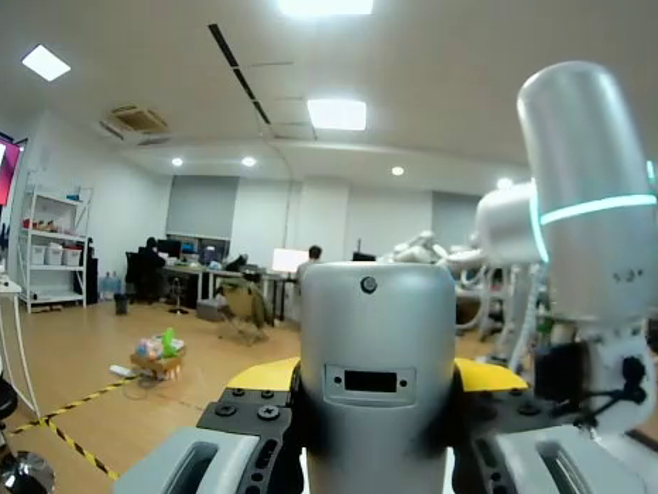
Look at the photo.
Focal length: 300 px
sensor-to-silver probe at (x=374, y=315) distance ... 0.08 m
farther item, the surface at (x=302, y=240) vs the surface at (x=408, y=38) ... the surface at (x=302, y=240)
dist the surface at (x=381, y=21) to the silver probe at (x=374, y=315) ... 2.16 m
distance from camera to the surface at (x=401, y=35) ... 1.69 m
